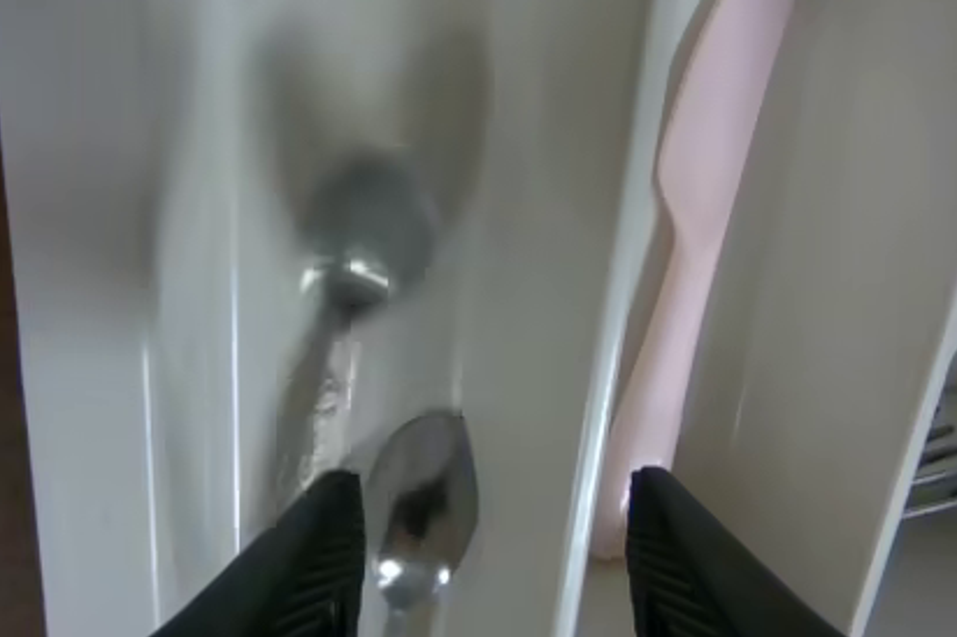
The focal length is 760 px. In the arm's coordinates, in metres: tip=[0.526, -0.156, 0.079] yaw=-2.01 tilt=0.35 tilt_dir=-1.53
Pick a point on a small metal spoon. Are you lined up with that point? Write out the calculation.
Small metal spoon: pixel (347, 263)
Going straight down, the gripper lands at: (387, 289)
Error right in the image: about -0.009 m
Error up in the image: about 0.007 m
Image right, in the arm's axes = (cos(yaw), sin(yaw)) = (cos(-2.01), sin(-2.01)) = (-0.425, -0.905)
Image up, in the arm's axes = (-sin(yaw), cos(yaw)) = (0.905, -0.425)
Move = error right * image right + error up * image up = -0.009 * (-0.425, -0.905) + 0.007 * (0.905, -0.425) = (0.010, 0.005) m
Target = tip + move = (0.526, -0.156) + (0.010, 0.005) = (0.536, -0.151) m
Distance to move = sqrt(0.010^2 + 0.005^2) = 0.011 m
Lined up (within 0.02 m)? 0.011 < 0.02, so yes
